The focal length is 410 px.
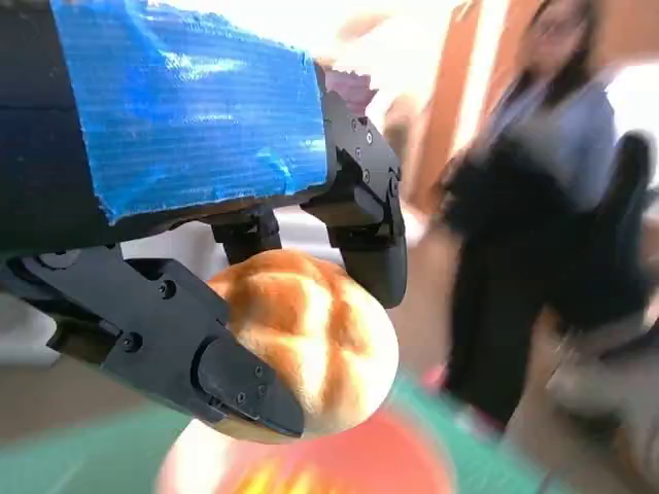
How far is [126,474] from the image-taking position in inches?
14.32

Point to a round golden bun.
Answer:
(310, 355)

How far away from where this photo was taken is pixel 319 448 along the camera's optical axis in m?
0.372

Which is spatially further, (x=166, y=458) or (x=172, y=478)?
(x=166, y=458)

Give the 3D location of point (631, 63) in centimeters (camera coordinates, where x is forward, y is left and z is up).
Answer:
(196.1, -148.7, 91.4)

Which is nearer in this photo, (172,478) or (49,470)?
(172,478)

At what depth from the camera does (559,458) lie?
137.9 cm

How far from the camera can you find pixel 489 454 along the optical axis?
0.448m

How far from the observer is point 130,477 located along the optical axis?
1.191ft

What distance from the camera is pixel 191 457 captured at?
289 millimetres

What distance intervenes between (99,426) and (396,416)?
1.001 ft

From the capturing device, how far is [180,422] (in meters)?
0.434

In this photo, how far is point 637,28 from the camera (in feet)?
6.320

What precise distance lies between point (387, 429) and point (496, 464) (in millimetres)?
182

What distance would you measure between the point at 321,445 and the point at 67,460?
23.6 cm

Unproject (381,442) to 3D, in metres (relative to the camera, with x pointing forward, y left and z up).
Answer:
(0.343, -0.045, -0.164)

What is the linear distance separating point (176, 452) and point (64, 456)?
0.182m
